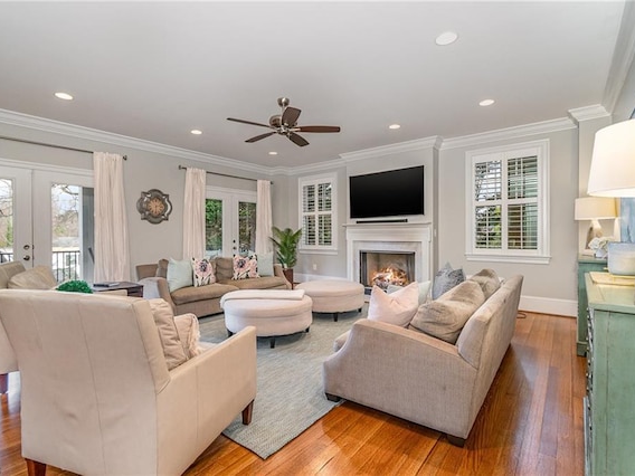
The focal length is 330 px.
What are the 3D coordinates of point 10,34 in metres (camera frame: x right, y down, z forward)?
(-2.27, -1.51, 2.41)

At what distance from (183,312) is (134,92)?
263 centimetres

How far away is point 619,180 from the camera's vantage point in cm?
130

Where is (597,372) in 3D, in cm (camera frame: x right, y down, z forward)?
(110, 53, 133)

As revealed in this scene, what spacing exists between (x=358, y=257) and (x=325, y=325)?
7.55ft

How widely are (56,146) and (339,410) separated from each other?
4.86 metres

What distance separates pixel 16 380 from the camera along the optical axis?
2686 millimetres

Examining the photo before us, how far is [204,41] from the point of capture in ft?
8.34

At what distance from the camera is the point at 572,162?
446 cm

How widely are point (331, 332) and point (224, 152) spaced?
3.84m

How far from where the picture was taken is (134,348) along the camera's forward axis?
1253 mm

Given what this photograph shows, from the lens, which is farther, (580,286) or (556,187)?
(556,187)

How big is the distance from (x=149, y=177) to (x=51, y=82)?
2.22 meters

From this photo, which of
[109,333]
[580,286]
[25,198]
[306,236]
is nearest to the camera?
[109,333]

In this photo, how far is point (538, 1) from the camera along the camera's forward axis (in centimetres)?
218

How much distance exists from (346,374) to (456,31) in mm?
2592

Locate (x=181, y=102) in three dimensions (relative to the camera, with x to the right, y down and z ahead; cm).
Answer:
(-152, -152, 369)

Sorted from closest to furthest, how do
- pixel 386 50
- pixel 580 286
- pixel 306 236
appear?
pixel 386 50 → pixel 580 286 → pixel 306 236

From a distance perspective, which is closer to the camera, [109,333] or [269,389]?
[109,333]

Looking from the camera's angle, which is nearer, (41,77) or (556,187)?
(41,77)

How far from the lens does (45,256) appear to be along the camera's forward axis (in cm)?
433

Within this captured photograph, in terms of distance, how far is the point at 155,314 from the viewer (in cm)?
148

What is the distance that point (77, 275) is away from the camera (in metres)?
4.68
